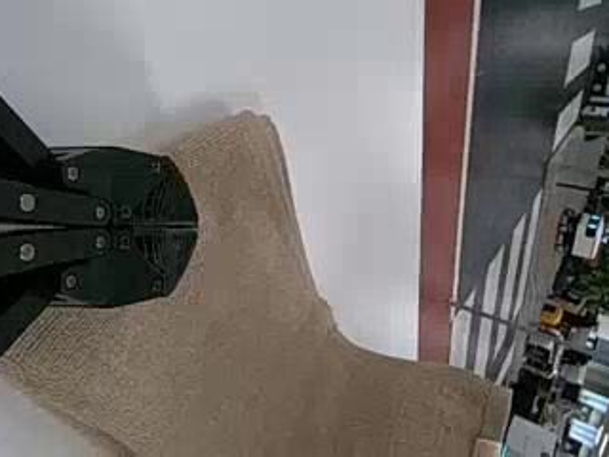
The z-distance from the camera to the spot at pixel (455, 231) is 3.230m.
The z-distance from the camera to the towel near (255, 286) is 0.290m.
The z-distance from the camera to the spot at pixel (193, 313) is 0.258m.
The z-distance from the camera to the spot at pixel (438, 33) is 2.139m.
